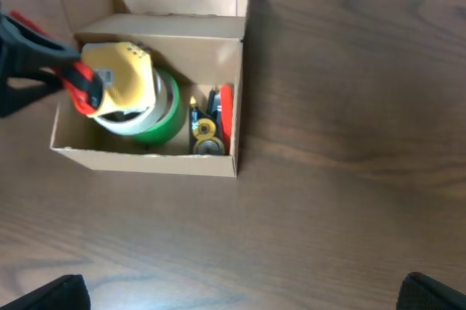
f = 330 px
**quick one: in the image, would the box located at (189, 29) go down or up to get to the green roll located at (159, 134)?**
down

**gripper needs to avoid the tape roll located at (205, 131) — move left or right?**
right

**On the screen, to get to the tape roll located at (205, 131), which vertical direction does the box located at (189, 29) need to take?**
down

